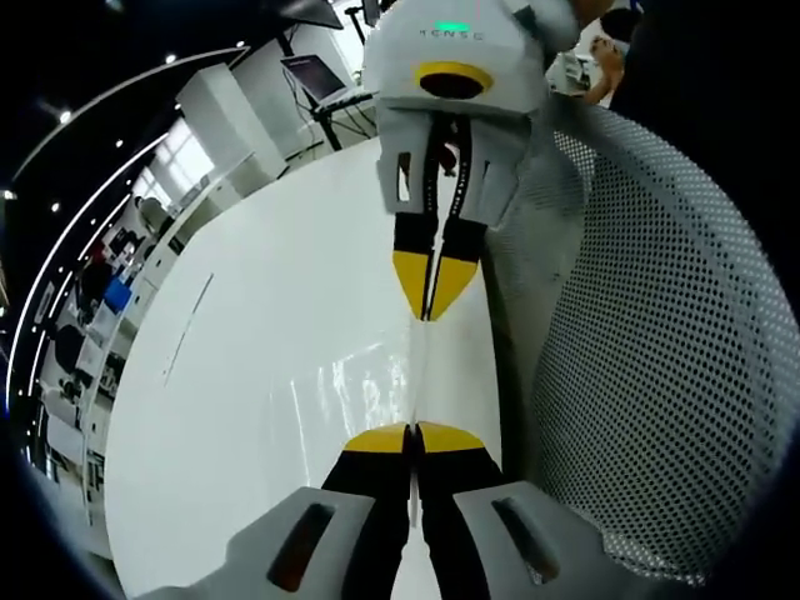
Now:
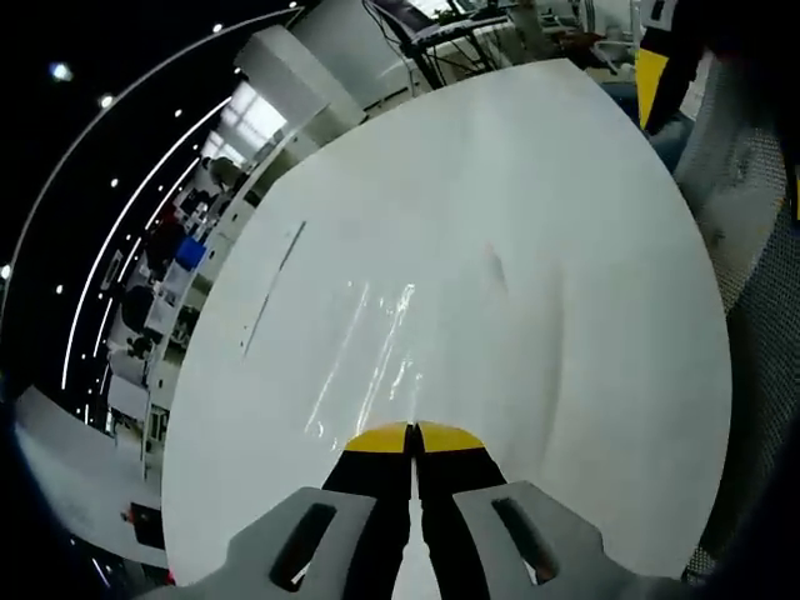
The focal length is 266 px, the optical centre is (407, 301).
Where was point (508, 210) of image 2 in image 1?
[342, 261]
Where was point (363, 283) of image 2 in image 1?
[247, 321]
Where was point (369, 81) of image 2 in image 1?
[293, 130]
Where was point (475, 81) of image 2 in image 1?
[365, 148]
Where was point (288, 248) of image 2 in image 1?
[200, 295]
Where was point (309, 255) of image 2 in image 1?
[215, 301]
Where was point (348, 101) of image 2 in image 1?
[271, 150]
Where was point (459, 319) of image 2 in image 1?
[299, 340]
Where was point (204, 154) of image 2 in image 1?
[135, 191]
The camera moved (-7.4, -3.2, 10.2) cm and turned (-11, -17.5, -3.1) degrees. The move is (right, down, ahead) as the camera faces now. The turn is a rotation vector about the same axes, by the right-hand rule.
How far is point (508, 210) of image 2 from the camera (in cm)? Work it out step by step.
In image 1: (342, 261)
Lens distortion: too large to triangulate
Estimated depth ~ 23.5 cm
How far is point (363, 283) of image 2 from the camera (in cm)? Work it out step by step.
In image 1: (247, 321)
Lens distortion: too large to triangulate
Estimated depth ~ 30.0 cm
